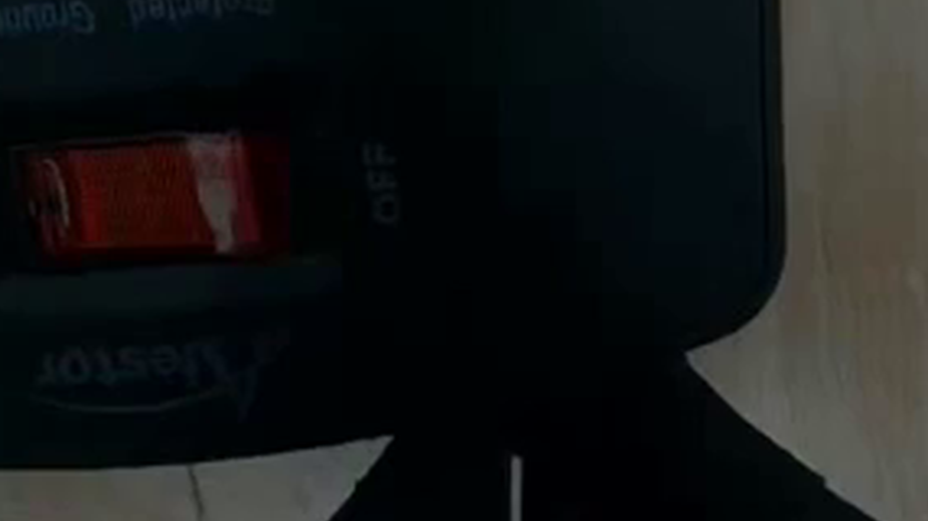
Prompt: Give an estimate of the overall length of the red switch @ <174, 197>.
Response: Best guess, 20 millimetres.

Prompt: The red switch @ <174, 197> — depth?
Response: 79 millimetres.

